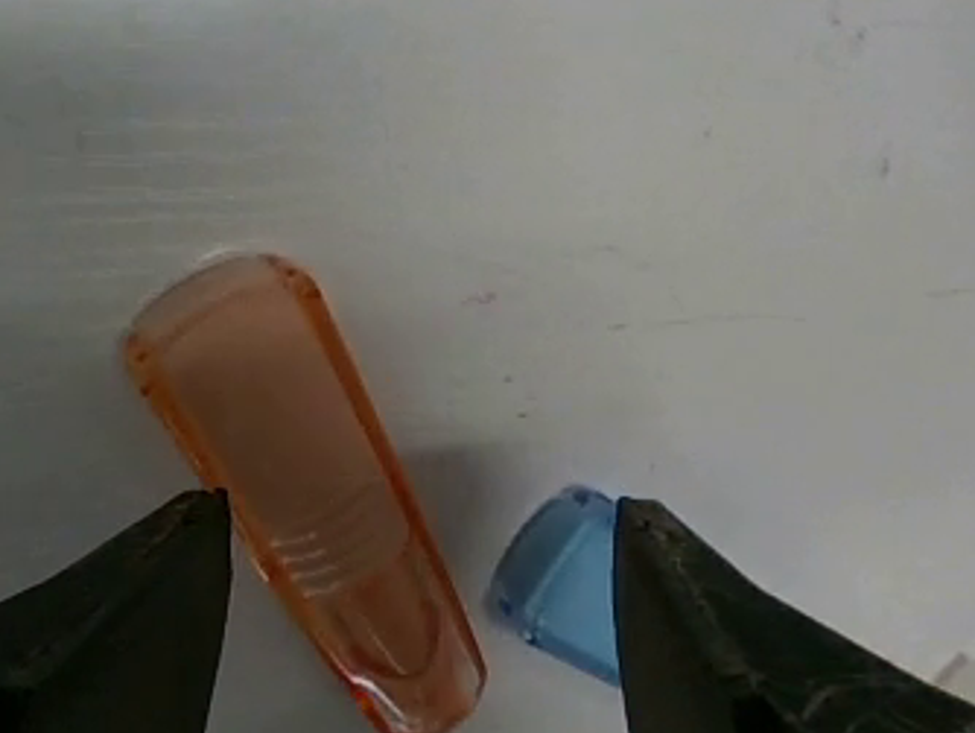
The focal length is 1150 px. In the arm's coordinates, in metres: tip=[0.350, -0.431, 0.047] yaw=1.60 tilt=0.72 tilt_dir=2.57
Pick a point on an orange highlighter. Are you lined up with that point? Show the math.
Orange highlighter: at (310, 503)
Going straight down, the gripper lands at: (365, 476)
Error right in the image ≈ -0.008 m
Error up in the image ≈ -0.003 m
Image right, in the arm's axes = (cos(yaw), sin(yaw)) = (cos(1.60), sin(1.60)) = (-0.029, 1.000)
Image up, in the arm's axes = (-sin(yaw), cos(yaw)) = (-1.000, -0.029)
Move = error right × image right + error up × image up = -0.008 × (-0.029, 1.000) + (-0.003) × (-1.000, -0.029) = (0.003, -0.008) m
Goal = tip + move = (0.350, -0.431) + (0.003, -0.008) = (0.353, -0.439) m
Length of the move = √(0.003² + (-0.008)²) = 0.009 m
Lined up (within 0.02 m)? 0.009 < 0.02, so yes
